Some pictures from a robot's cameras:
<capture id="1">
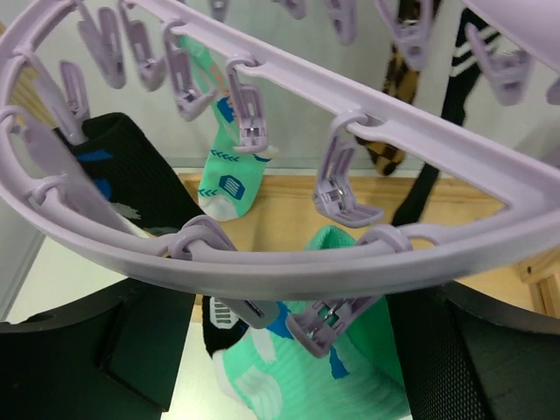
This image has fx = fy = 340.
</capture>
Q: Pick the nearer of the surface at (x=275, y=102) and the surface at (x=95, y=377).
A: surface at (x=95, y=377)
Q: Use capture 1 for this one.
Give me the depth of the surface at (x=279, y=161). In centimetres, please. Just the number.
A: 64.1
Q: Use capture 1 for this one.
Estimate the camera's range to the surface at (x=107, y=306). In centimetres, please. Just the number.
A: 8.3
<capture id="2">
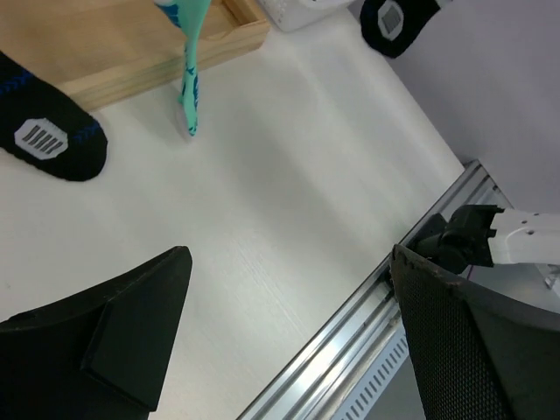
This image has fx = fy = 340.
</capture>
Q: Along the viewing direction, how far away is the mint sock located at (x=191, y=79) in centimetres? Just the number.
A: 40.0
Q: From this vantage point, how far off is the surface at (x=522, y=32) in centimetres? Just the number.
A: 58.8
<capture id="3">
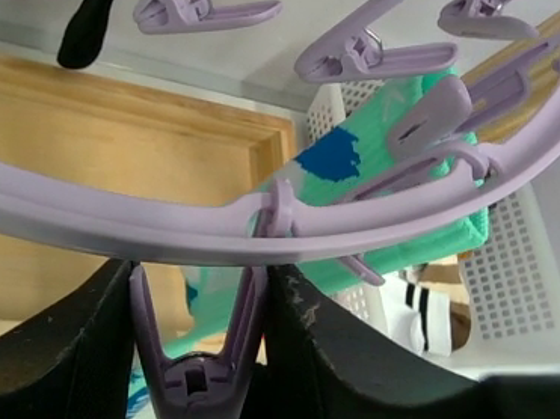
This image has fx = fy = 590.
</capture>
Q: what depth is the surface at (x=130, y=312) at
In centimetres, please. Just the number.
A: 10.2
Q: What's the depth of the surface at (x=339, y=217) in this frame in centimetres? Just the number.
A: 12.2
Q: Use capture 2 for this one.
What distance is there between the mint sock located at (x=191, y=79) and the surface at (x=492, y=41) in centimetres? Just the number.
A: 56.6
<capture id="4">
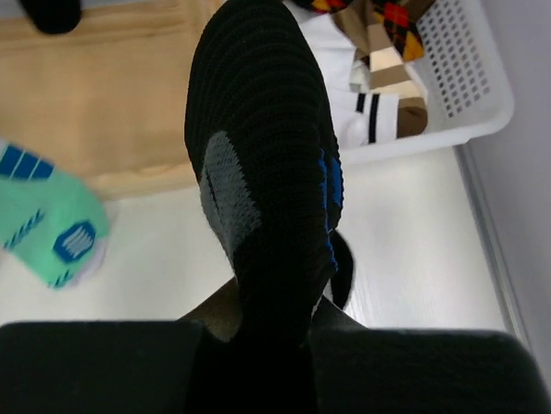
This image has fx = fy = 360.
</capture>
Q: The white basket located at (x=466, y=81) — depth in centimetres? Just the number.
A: 41.8
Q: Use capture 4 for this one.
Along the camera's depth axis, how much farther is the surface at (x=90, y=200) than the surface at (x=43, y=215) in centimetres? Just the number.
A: 5.2
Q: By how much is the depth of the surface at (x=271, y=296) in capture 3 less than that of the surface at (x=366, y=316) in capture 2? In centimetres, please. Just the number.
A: 40.1
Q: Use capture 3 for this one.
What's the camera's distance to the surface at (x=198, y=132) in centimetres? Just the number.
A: 59.1
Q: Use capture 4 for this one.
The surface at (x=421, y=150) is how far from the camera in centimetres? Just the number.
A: 36.6
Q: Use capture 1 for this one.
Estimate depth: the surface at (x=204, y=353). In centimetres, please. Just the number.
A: 48.9
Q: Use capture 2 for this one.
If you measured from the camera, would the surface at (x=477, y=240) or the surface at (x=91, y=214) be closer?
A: surface at (x=91, y=214)
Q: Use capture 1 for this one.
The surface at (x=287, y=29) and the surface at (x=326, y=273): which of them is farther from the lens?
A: surface at (x=287, y=29)
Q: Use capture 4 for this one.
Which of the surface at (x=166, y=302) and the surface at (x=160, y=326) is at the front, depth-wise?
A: surface at (x=160, y=326)
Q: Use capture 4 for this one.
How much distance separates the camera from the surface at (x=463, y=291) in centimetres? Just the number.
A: 43.2
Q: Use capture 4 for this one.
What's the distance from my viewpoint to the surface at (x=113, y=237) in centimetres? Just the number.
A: 43.8
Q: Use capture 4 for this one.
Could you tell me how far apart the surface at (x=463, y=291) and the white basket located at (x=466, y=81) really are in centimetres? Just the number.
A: 24.9
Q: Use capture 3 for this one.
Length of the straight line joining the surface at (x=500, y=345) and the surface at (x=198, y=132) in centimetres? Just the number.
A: 40.4
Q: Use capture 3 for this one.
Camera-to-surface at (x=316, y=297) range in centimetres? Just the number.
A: 10.8
